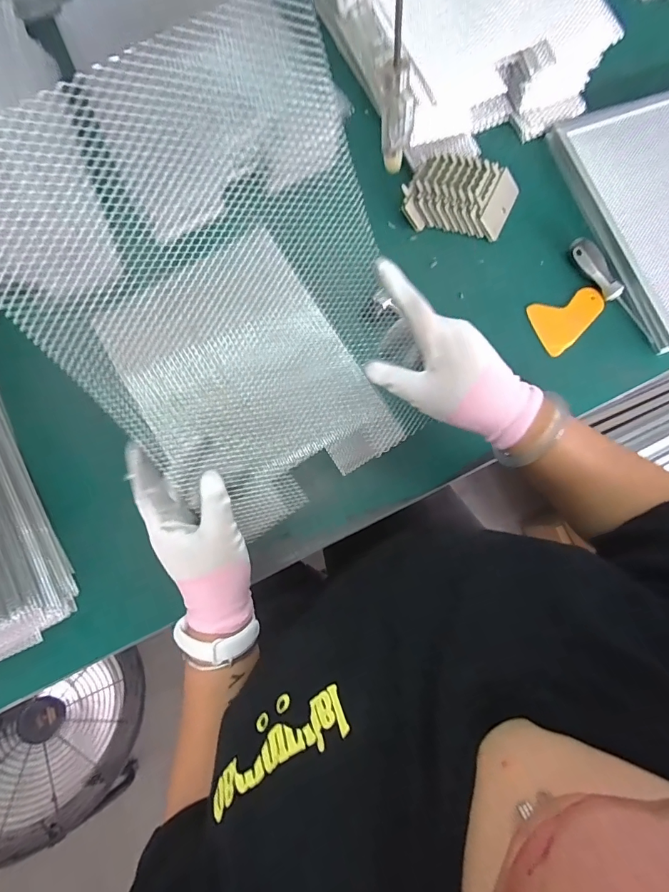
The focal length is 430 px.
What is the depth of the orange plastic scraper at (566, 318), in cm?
54.8
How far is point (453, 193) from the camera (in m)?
0.54
